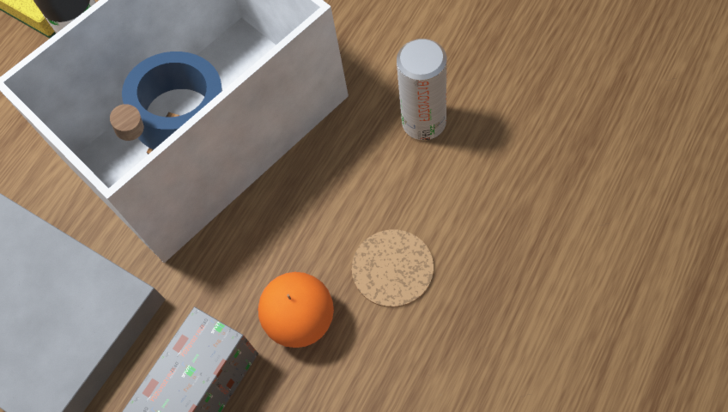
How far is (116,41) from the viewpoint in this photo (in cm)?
90.1

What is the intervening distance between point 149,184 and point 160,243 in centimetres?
10.4

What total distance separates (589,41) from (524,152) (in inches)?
7.04

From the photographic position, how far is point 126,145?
0.970 metres

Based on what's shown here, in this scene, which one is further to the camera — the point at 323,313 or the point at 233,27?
the point at 233,27

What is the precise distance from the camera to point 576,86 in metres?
0.952

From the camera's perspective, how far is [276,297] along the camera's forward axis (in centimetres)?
79.6

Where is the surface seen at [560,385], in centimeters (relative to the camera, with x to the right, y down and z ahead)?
(20.0, 18.3, 80.3)

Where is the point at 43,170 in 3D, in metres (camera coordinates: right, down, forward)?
(-0.395, -0.044, 0.969)

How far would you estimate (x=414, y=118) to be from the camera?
0.895 m

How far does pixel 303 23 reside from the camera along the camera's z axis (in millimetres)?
816

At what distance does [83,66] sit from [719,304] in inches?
29.07

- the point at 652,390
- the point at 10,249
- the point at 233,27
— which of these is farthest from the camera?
the point at 233,27

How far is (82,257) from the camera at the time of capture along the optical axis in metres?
0.869

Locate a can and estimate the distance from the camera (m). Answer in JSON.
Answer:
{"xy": [422, 88], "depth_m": 0.836}

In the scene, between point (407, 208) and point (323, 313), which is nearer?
point (323, 313)

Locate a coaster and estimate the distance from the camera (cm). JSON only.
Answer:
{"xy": [392, 268], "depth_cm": 86.9}

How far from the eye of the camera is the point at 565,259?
2.820ft

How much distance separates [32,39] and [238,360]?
562 mm
